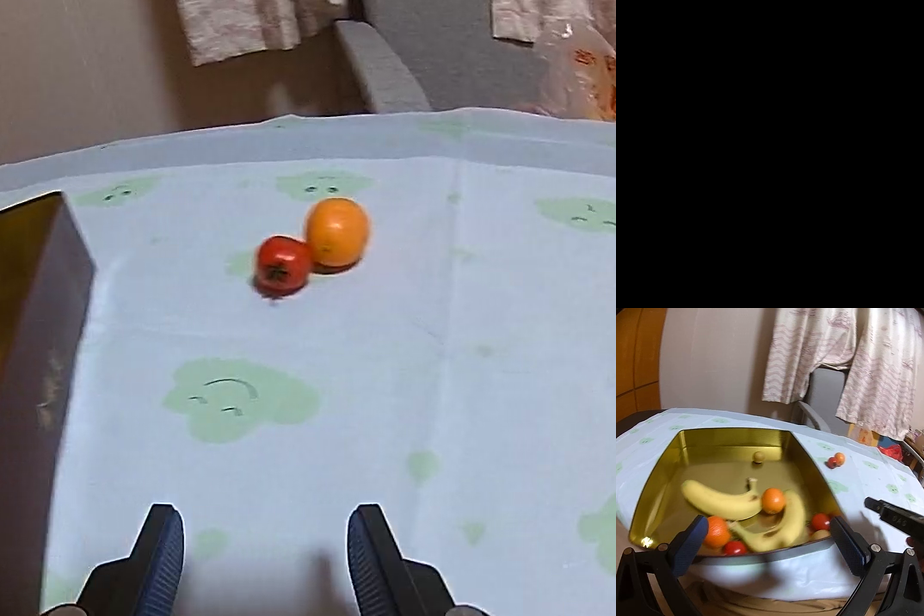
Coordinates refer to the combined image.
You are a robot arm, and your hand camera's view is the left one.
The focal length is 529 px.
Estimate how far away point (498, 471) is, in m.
0.174
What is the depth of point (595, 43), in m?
0.410
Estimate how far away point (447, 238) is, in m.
0.276
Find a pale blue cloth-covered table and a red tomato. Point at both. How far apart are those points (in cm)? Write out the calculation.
Pale blue cloth-covered table: at (534, 422), depth ~ 18.4 cm
Red tomato: at (282, 265), depth ~ 25.5 cm
Offset across the image ~ 11.9 cm
Depth offset = 25.5 - 18.4 = 7.1 cm
Total distance = sqrt(offset across the image**2 + depth offset**2) = sqrt(11.9**2 + 7.1**2) = 13.9 cm
